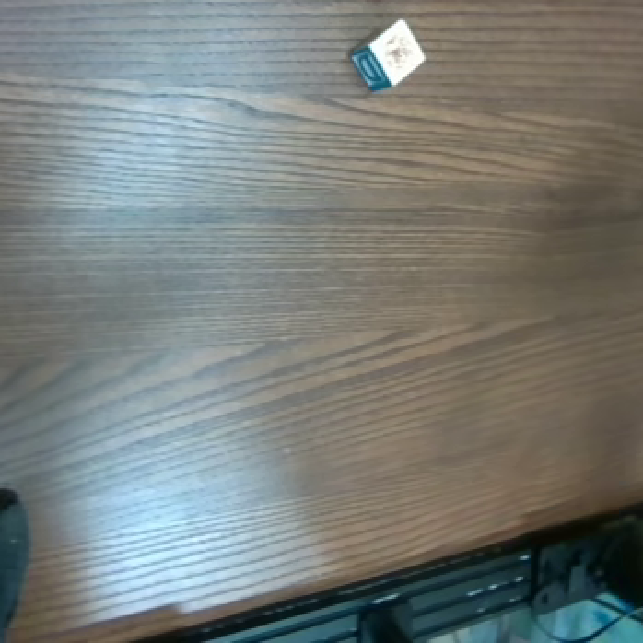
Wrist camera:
Tell me the distance from the viewpoint to the block near [387, 56]. Tell me briefly. Answer: The range from the camera to the block near [387, 56] is 375 mm.
how wide the block near [387, 56] is? Tell me briefly. Answer: The real width of the block near [387, 56] is roughly 39 mm.
